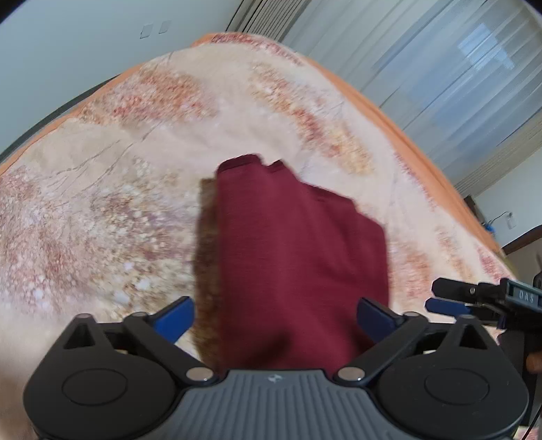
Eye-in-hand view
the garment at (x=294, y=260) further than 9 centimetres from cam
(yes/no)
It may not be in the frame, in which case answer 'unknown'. yes
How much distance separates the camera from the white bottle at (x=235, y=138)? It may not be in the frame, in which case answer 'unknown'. unknown
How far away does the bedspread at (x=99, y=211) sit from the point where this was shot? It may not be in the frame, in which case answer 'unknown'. Somewhere near 16.9 centimetres.
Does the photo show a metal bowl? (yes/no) no
